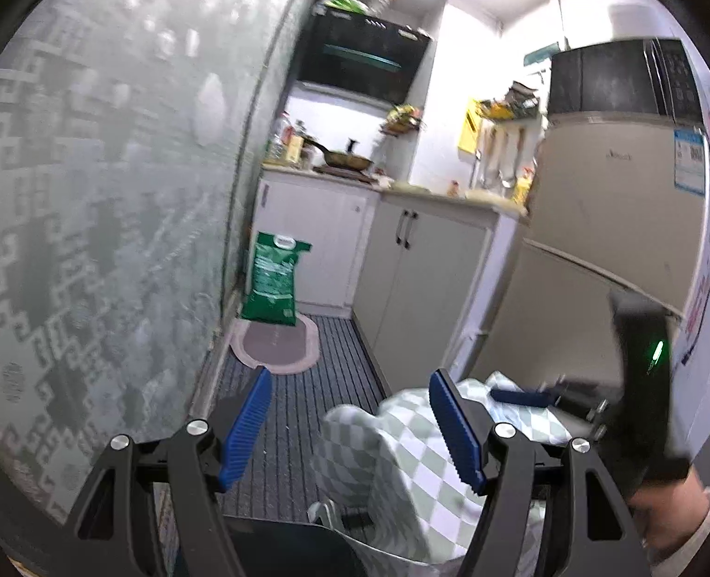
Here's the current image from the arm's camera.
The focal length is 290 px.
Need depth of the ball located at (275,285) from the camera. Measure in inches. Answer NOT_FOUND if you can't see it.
NOT_FOUND
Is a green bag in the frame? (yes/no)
yes
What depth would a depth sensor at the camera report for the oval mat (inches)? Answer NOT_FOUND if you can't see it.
45.8
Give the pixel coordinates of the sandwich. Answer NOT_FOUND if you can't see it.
NOT_FOUND
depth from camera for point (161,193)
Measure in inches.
12.5
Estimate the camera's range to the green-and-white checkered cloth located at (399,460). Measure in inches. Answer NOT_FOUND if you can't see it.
9.0
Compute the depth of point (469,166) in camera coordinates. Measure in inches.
54.2
